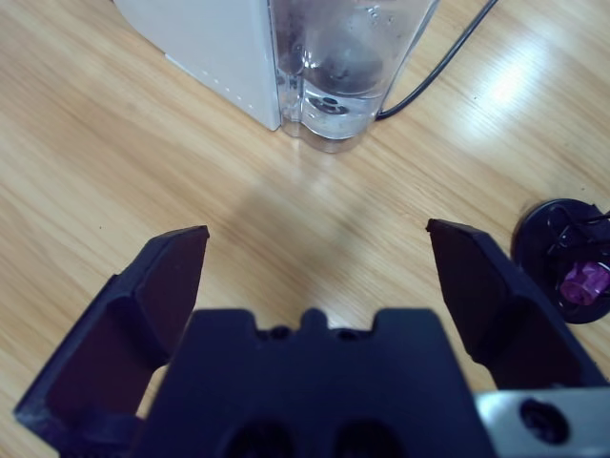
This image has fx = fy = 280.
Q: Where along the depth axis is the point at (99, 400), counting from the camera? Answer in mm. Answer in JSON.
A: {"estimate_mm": 62}
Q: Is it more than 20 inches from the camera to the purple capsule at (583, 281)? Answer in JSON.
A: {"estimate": false}
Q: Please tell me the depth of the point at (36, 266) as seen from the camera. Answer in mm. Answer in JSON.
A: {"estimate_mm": 225}
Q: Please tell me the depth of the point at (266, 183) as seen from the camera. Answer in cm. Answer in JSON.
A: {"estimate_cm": 24.7}
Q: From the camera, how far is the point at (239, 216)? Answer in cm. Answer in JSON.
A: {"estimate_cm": 24.2}
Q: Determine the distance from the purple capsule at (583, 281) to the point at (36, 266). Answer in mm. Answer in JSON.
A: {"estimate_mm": 430}
